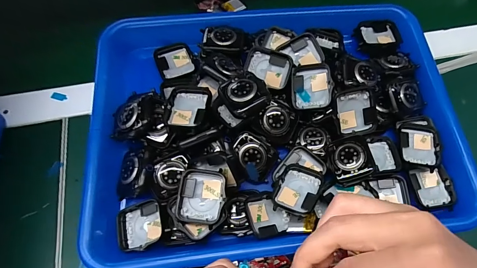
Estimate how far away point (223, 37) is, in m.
0.301
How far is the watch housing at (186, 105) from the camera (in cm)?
26.8
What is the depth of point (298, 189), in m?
0.251
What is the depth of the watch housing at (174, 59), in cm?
31.3
